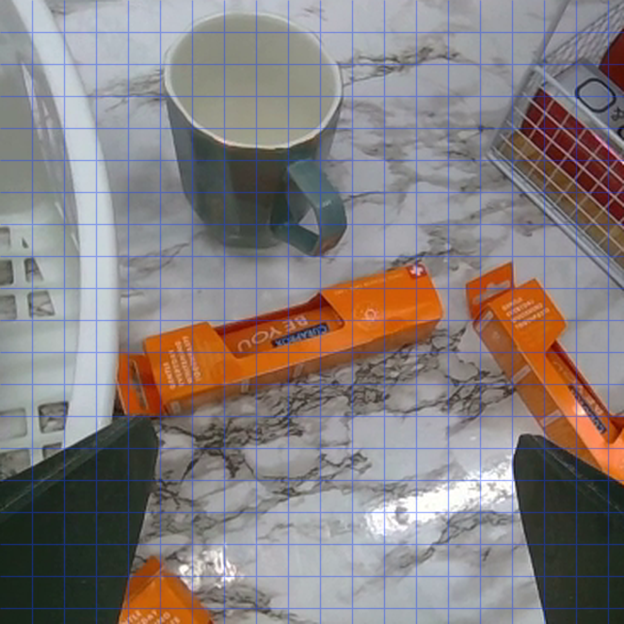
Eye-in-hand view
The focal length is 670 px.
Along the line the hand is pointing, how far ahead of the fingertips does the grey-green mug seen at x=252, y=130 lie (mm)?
Approximately 212 millimeters.
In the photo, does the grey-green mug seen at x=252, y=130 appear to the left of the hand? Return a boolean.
True
